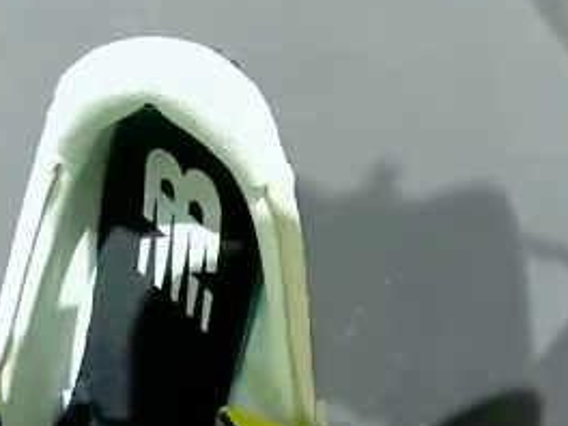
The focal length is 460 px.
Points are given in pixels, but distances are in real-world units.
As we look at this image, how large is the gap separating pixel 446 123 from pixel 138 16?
0.553 ft

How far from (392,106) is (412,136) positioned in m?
0.018

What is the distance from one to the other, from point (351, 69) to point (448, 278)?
0.114m

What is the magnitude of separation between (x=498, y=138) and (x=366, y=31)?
0.094 metres

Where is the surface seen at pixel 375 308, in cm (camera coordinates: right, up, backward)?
(4.6, -4.4, -21.4)

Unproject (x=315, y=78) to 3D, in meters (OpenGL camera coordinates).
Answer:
(0.018, 0.066, -0.221)

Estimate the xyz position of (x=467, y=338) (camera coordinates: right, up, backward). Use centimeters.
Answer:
(10.2, -6.2, -22.4)

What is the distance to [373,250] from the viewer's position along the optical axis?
21.7 centimetres

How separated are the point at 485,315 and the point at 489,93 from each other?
4.77 inches

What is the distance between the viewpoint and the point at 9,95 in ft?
0.620

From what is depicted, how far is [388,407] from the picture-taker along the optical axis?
21.1cm

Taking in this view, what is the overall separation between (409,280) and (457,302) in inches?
1.26

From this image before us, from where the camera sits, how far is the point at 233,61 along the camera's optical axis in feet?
0.698

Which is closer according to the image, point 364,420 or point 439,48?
point 364,420

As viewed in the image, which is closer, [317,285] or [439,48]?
[317,285]

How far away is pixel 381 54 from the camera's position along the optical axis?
231 mm

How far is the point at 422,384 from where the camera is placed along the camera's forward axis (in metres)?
0.216

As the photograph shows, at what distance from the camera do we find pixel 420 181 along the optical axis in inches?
8.91

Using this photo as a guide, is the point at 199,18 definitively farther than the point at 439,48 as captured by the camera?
No

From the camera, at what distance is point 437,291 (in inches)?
8.74

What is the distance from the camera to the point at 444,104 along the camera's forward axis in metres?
0.236
